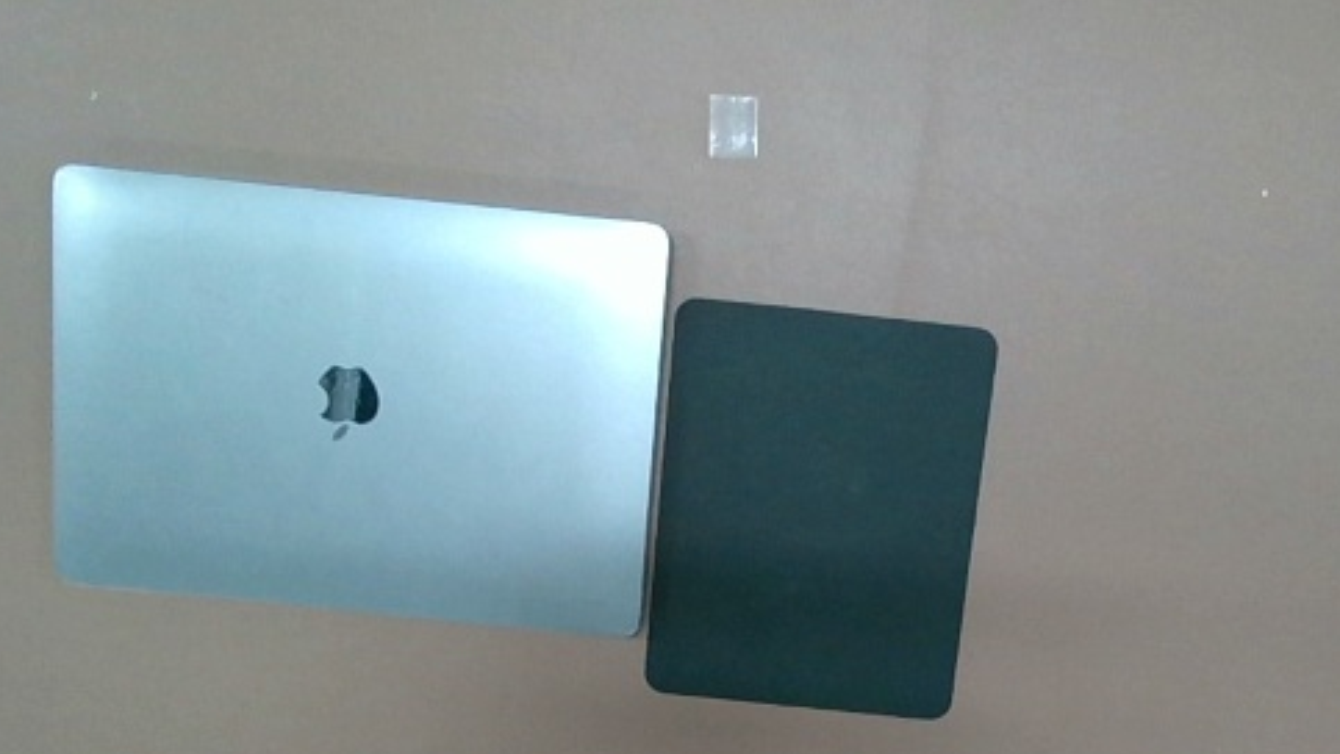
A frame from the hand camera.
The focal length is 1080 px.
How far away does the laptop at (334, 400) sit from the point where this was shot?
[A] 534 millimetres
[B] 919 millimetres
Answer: [A]
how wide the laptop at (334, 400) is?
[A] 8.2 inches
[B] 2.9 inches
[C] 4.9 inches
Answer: [A]
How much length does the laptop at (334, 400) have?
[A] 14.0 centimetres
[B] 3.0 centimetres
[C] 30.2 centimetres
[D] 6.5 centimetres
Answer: [C]
